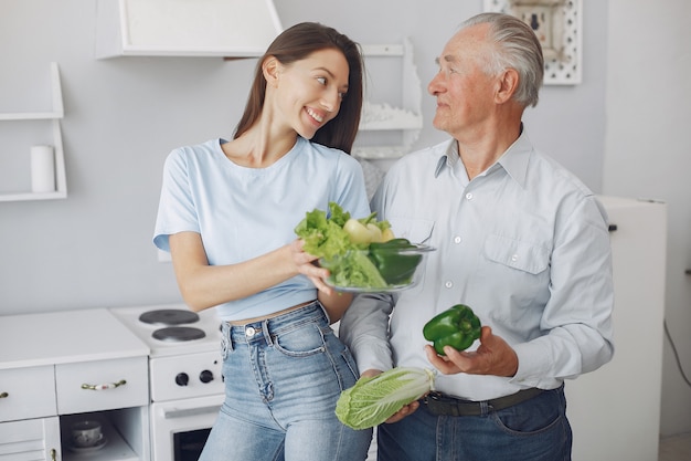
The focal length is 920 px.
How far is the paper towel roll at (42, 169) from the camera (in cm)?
310.0
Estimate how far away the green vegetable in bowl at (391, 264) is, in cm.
159.6
